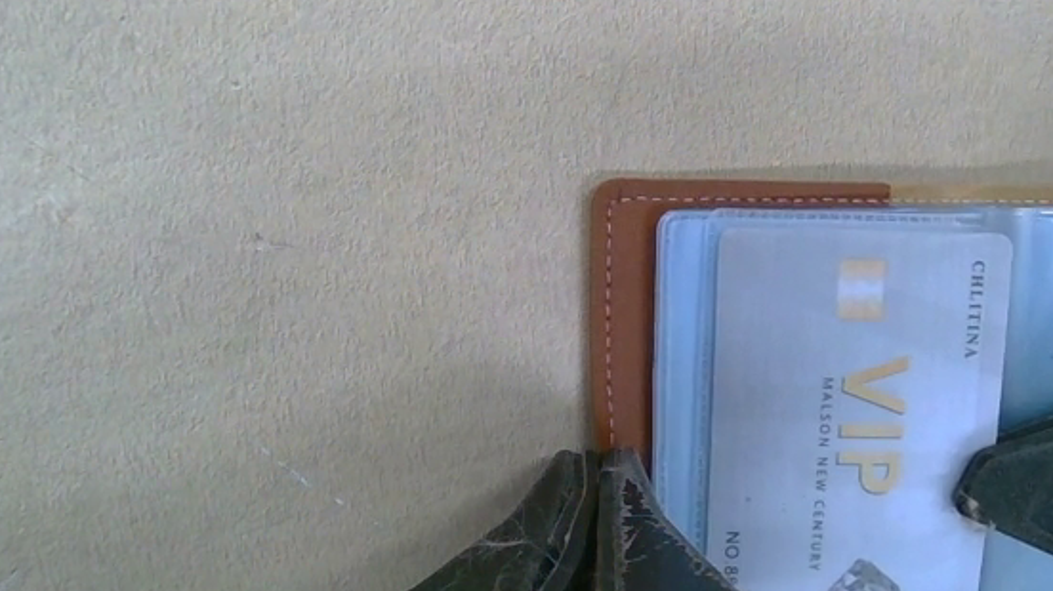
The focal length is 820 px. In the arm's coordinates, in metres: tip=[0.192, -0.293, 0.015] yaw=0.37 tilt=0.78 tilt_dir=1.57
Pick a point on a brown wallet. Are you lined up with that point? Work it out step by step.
Brown wallet: pixel (632, 203)
Where the gripper would land, going straight down: (589, 460)
Offset right in the picture ~ 0.006 m
Offset up in the picture ~ 0.047 m
Picture right, in the arm's axes = (cos(yaw), sin(yaw)) = (cos(0.37), sin(0.37)) = (0.932, 0.362)
Picture up, in the arm's axes = (-sin(yaw), cos(yaw)) = (-0.362, 0.932)
Move = offset right * picture right + offset up * picture up = 0.006 * (0.932, 0.362) + 0.047 * (-0.362, 0.932) = (-0.011, 0.046) m
New position = tip + move = (0.192, -0.293) + (-0.011, 0.046) = (0.181, -0.247) m
Length of the move = sqrt((-0.011)**2 + 0.046**2) = 0.047 m
Lined up (within 0.02 m)? 0.047 >= 0.02, so no
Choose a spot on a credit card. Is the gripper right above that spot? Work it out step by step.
Credit card: pixel (857, 307)
Where the gripper would land, going straight down: (589, 460)
Offset right in the picture ~ 0.045 m
Offset up in the picture ~ 0.029 m
Picture right, in the arm's axes = (cos(yaw), sin(yaw)) = (cos(0.37), sin(0.37)) = (0.932, 0.362)
Picture up, in the arm's axes = (-sin(yaw), cos(yaw)) = (-0.362, 0.932)
Move = offset right * picture right + offset up * picture up = 0.045 * (0.932, 0.362) + 0.029 * (-0.362, 0.932) = (0.031, 0.043) m
New position = tip + move = (0.192, -0.293) + (0.031, 0.043) = (0.223, -0.250) m
Length of the move = sqrt(0.031**2 + 0.043**2) = 0.053 m
Lined up (within 0.02 m)? 0.053 >= 0.02, so no
